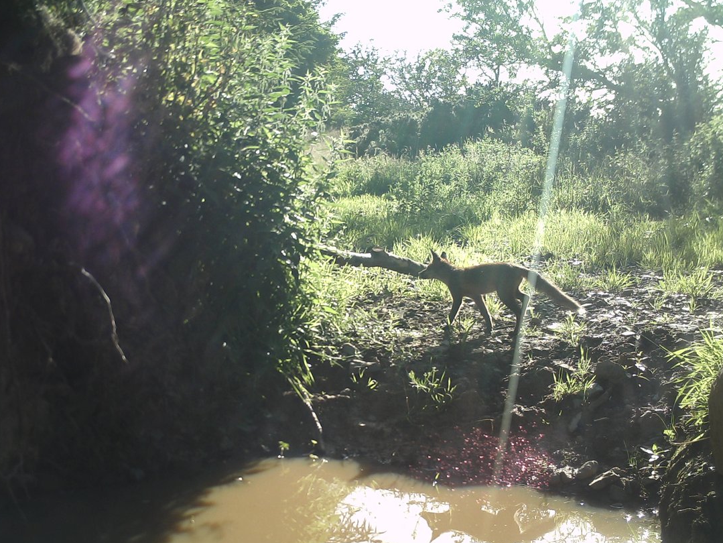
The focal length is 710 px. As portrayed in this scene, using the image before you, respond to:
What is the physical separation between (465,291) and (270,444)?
290 centimetres

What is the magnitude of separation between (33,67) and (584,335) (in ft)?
16.8

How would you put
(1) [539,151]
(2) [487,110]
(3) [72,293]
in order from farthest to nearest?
(2) [487,110], (1) [539,151], (3) [72,293]

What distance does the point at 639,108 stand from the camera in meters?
18.5

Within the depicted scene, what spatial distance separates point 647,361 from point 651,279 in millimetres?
2355

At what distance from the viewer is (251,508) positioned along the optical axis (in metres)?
4.84

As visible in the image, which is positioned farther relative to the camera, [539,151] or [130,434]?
[539,151]

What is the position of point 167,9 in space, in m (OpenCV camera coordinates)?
(-1.43, -1.93, 5.20)

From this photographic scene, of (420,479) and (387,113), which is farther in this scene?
(387,113)

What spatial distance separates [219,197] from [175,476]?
2134 millimetres

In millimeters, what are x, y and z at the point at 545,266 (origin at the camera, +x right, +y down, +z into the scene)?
(2380, -64, 9196)

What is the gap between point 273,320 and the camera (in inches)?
227

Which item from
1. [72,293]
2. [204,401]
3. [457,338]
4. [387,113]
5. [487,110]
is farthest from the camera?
[387,113]

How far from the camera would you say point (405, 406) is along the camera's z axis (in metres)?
6.20

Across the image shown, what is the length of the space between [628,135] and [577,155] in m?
1.32

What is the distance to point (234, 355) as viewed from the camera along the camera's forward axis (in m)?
5.55

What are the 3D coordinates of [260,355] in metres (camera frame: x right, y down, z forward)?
(-0.81, 0.68, 5.69)

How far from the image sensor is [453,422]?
235 inches

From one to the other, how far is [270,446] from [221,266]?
5.09 ft

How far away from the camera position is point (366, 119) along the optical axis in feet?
110

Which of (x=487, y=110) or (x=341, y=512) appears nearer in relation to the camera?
(x=341, y=512)

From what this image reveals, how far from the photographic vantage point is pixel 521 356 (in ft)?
21.6

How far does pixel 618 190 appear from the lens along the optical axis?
1335 centimetres
